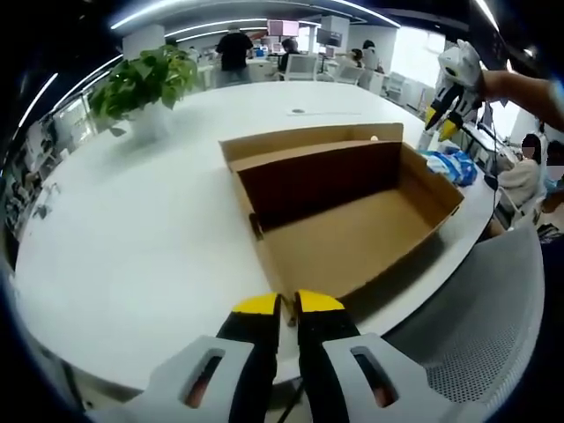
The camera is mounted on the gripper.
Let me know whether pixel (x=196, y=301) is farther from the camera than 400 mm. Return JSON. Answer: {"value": false}
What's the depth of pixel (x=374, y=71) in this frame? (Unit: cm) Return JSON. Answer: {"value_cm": 295.8}
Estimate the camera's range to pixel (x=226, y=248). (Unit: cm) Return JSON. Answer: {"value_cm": 23.4}
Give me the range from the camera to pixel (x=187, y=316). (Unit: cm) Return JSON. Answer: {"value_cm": 16.8}
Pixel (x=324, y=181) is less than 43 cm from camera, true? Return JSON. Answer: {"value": true}
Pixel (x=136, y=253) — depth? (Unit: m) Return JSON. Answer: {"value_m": 0.212}
